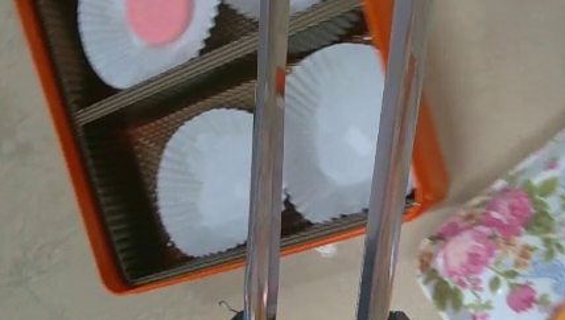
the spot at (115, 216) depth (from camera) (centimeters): 35.2
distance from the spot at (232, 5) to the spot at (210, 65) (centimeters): 3.8
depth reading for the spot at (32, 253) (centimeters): 44.2
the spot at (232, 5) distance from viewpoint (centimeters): 32.3
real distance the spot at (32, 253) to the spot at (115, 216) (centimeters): 13.0
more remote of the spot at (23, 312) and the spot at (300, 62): spot at (23, 312)
